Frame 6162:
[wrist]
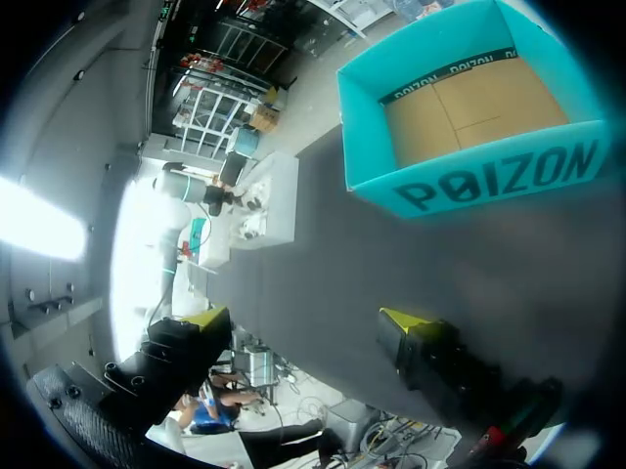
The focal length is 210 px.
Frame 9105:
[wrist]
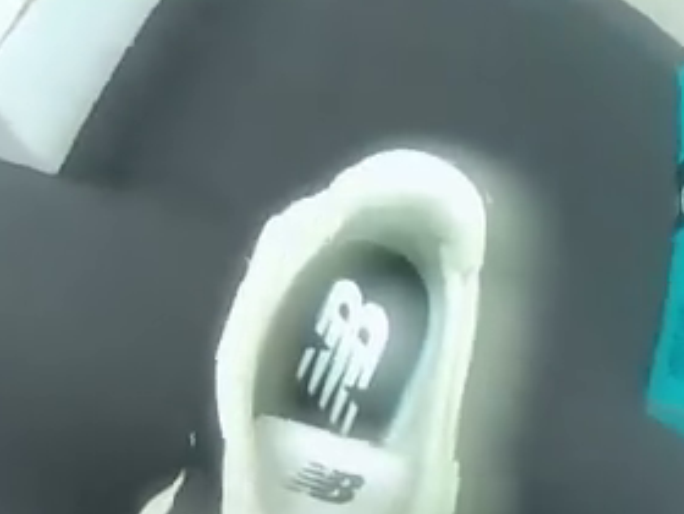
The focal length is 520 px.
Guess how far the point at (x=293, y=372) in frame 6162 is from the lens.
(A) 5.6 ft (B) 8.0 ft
(A)

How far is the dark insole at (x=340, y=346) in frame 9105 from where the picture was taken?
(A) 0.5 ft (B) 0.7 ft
(B)

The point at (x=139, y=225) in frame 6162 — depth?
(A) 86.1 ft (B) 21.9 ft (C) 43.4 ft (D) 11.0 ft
(D)

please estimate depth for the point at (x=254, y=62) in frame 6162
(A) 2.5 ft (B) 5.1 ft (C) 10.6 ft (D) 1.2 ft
(C)

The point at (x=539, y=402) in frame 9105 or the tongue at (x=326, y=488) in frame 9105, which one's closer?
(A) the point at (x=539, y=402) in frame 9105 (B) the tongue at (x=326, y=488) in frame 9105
(B)

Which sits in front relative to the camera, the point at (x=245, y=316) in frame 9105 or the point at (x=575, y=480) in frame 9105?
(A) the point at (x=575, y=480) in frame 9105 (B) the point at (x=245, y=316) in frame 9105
(B)

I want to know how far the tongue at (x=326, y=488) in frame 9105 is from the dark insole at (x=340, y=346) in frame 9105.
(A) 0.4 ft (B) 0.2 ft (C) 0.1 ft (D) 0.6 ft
(B)

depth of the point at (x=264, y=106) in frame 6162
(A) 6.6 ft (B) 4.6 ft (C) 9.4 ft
(C)

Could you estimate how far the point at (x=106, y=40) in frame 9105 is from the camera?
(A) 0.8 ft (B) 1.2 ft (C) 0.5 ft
(A)

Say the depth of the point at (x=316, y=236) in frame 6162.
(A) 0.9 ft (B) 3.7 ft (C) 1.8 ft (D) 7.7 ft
(C)

